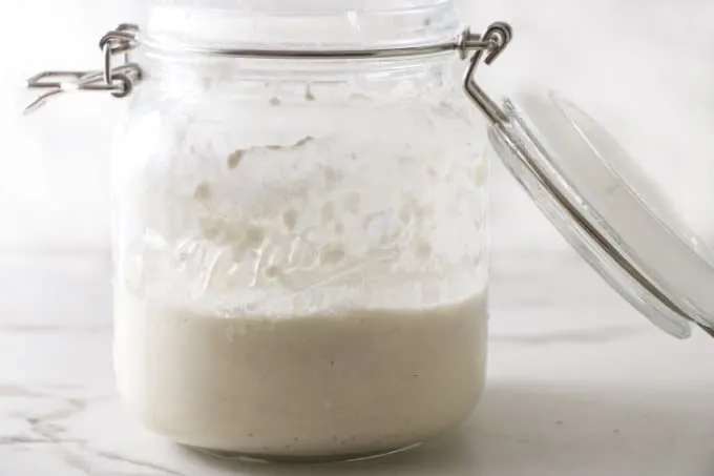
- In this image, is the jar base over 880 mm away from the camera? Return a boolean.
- False
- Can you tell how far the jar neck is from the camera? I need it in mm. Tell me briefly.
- I'd estimate 531 mm.
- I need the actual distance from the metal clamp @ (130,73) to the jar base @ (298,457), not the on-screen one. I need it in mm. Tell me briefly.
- I'd say 129 mm.
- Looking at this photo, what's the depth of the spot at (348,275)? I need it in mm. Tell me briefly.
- About 526 mm.
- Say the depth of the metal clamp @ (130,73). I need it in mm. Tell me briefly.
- Close to 562 mm.
